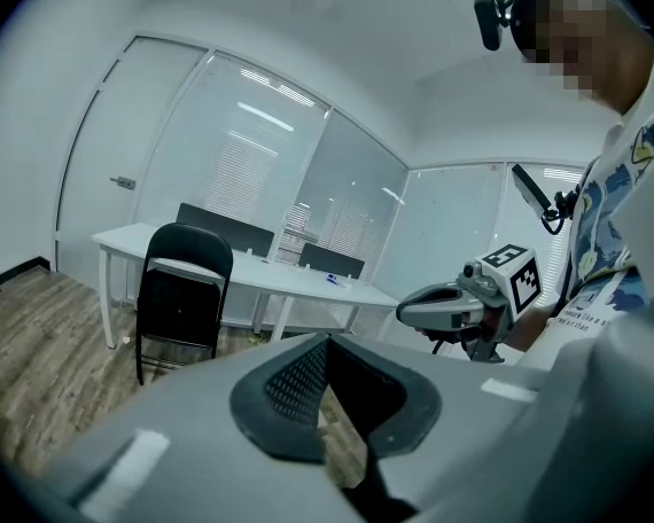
Of the spot at column 376, row 328 and the spot at column 208, row 155, which one is farther from the camera?
The spot at column 376, row 328, it's more distant.
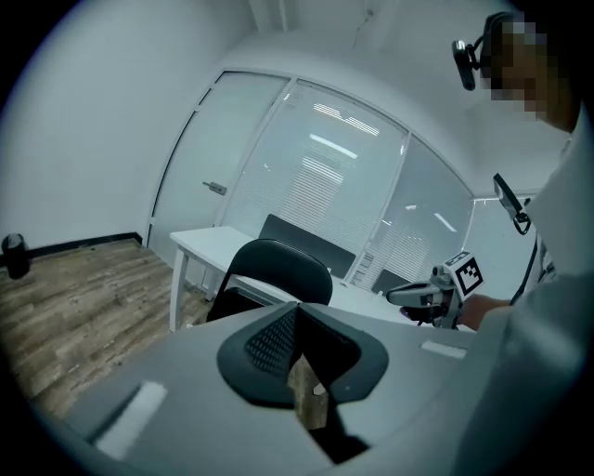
Of the spot at column 317, row 241 and the spot at column 405, row 290, which one is farther from the camera?
The spot at column 317, row 241, it's more distant.
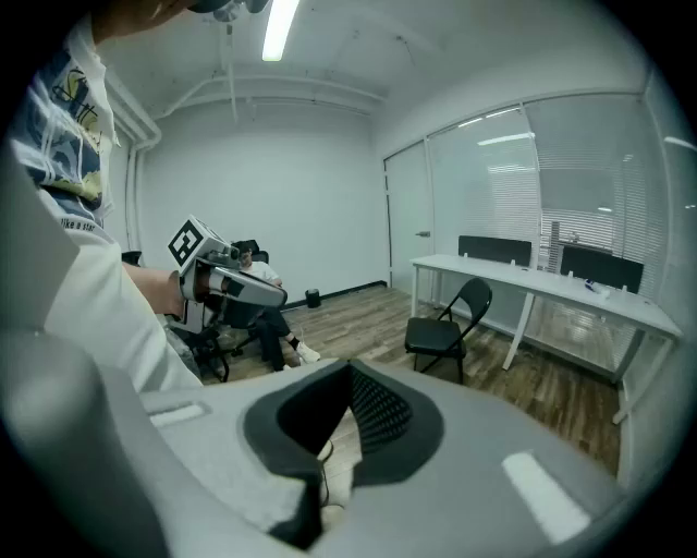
Of the spot at column 342, row 286 and the spot at column 246, row 199, which one is farther from the camera?
The spot at column 342, row 286, it's more distant.
